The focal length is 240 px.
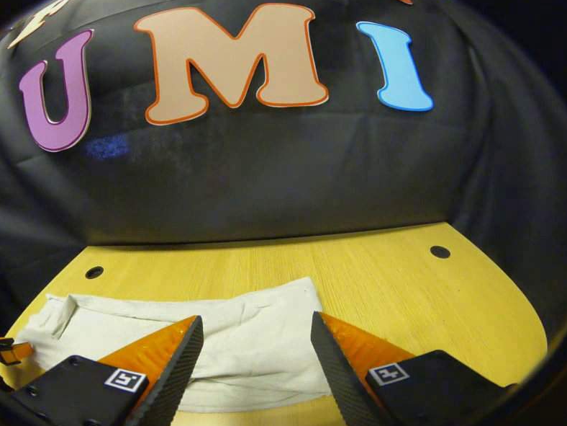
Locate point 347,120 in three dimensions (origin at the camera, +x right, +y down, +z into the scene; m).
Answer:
(0.139, -0.218, 0.436)

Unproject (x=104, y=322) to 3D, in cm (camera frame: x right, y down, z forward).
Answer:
(-30.9, 22.0, 27.4)

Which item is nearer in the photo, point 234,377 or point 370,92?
point 234,377

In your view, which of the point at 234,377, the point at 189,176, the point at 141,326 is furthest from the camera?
the point at 189,176

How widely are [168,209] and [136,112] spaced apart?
25.1 cm

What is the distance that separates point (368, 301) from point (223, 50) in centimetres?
57.5

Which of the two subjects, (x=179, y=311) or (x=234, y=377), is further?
(x=179, y=311)

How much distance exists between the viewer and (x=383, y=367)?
71 mm

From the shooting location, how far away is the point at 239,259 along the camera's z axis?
0.508 m

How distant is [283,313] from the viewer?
0.311 m

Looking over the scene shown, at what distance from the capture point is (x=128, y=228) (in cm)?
47.4

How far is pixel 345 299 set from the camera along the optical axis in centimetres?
37.5

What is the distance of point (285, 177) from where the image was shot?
1.551ft

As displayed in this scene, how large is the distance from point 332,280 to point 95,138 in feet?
1.923

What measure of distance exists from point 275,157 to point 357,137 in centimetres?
18.5

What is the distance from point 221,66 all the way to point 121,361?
1.541 ft

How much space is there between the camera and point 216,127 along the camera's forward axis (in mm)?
397

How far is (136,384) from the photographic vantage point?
0.050 meters

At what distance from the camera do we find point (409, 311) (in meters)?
0.325

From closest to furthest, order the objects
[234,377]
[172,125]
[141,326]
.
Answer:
[234,377], [141,326], [172,125]

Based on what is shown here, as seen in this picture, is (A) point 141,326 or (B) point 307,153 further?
(B) point 307,153

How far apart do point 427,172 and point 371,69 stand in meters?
0.311

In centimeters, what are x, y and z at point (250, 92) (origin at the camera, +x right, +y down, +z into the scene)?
(-5.4, -25.5, 37.6)
